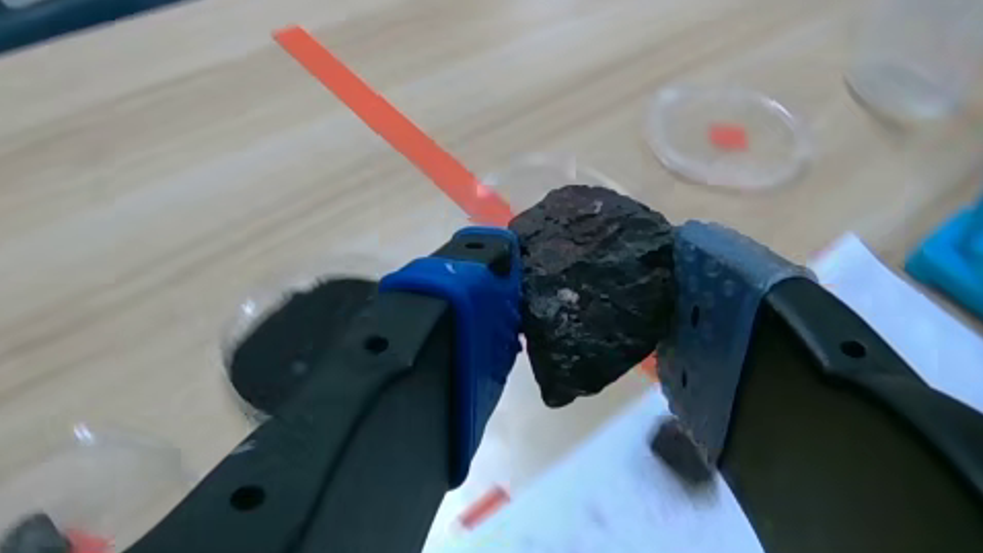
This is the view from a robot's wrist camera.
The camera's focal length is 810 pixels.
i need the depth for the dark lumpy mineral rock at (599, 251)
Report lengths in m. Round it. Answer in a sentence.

The dark lumpy mineral rock at (599, 251) has a depth from the camera of 0.13 m.

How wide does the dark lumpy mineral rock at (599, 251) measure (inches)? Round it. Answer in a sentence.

In reality, the dark lumpy mineral rock at (599, 251) is 1 in wide.

